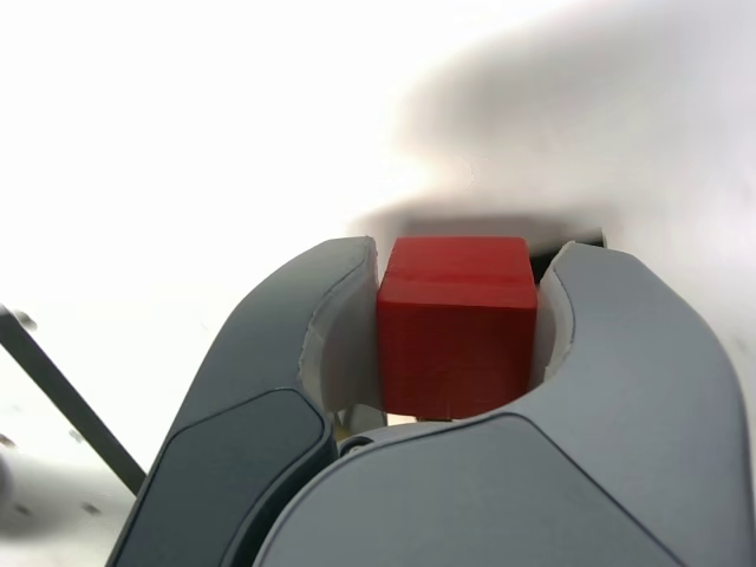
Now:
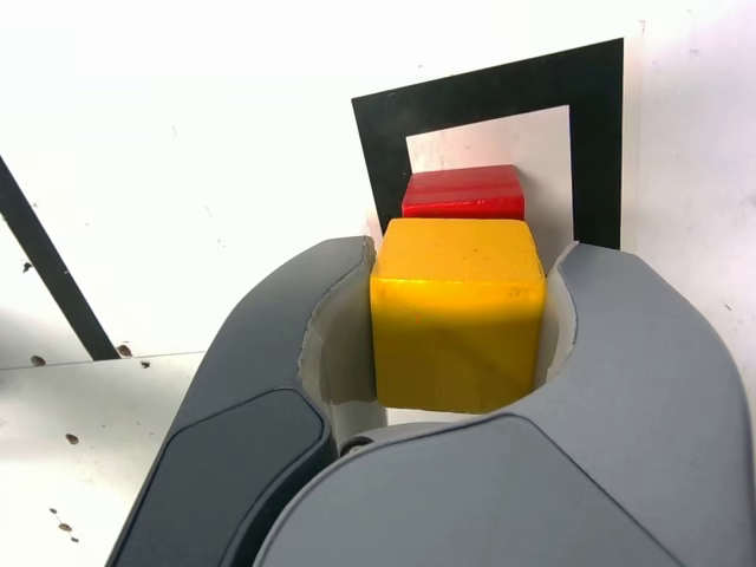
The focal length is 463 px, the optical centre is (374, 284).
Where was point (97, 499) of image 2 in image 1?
out of view
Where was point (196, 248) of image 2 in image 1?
hidden
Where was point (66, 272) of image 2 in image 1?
[113, 438]
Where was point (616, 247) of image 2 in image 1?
hidden
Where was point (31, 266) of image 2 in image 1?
[80, 436]
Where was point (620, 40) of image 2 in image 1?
[601, 237]
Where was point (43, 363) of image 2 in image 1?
[95, 510]
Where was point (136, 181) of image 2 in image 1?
[173, 366]
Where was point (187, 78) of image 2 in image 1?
[213, 287]
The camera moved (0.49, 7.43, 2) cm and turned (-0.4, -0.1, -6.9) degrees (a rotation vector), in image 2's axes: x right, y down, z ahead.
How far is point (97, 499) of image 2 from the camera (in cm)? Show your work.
Same point in image 1: out of view, so can't triangulate
Depth ≈ 34.5 cm
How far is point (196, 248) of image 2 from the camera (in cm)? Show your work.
Same point in image 1: hidden, so can't triangulate
Depth ≈ 22.3 cm
